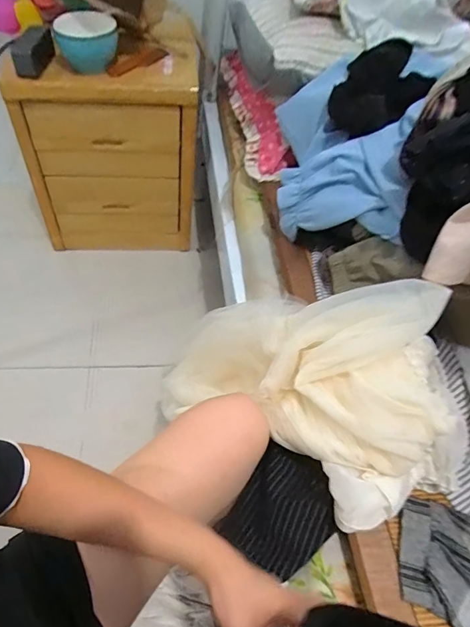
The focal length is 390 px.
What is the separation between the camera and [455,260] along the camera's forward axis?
0.514m

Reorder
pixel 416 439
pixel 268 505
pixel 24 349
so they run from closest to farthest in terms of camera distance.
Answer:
pixel 416 439 → pixel 268 505 → pixel 24 349

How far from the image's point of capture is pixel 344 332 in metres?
0.490

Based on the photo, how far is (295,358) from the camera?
51.5 cm

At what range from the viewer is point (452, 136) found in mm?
510

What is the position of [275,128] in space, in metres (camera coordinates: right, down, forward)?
(0.078, -0.384, 0.937)

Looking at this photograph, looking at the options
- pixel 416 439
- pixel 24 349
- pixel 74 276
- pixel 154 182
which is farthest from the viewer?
pixel 74 276

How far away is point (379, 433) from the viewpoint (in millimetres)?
441

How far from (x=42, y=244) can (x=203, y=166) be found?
0.617 m

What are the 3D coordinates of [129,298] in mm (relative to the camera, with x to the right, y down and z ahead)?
(-336, -41, 1214)

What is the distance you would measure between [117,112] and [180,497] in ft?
2.916

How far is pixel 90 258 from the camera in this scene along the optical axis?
50.71 inches

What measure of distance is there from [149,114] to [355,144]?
1.665ft

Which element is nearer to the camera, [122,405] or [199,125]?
[122,405]

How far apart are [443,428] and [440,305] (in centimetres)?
13.9

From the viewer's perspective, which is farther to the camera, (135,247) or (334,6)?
(135,247)

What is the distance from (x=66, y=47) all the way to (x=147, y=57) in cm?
19.6

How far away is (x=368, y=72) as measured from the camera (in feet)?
2.629

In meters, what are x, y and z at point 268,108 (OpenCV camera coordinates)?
(0.064, -0.443, 0.978)

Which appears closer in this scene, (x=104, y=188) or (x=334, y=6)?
(x=334, y=6)

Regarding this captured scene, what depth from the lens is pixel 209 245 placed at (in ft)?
4.548

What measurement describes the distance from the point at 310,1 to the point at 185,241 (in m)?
0.651

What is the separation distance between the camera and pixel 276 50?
0.824 meters
